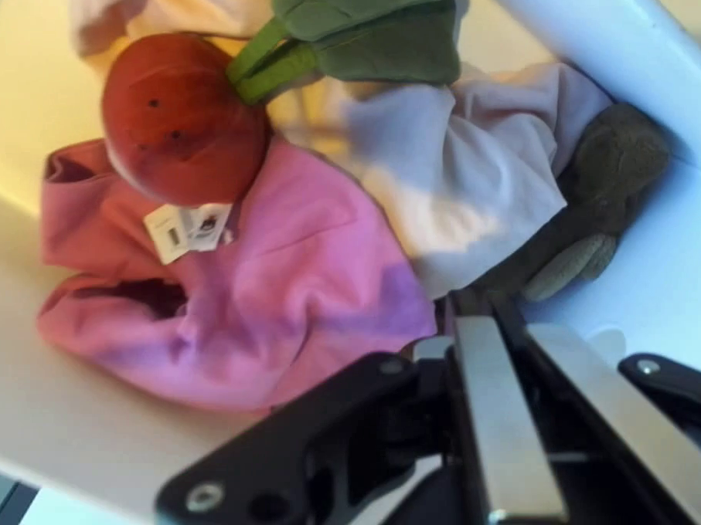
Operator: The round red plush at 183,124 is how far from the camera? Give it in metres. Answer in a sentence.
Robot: The estimated depth of the round red plush at 183,124 from the camera is 0.243 metres.
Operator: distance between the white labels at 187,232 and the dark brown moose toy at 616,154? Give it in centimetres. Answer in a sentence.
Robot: distance from the white labels at 187,232 to the dark brown moose toy at 616,154 is roughly 22.3 centimetres
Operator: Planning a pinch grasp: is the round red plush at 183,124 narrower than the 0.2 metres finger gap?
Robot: yes
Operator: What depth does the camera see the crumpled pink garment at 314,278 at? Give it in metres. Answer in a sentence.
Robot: The crumpled pink garment at 314,278 has a depth from the camera of 0.270 metres.
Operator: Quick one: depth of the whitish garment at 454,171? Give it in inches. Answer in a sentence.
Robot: The camera is separated from the whitish garment at 454,171 by 10.5 inches.
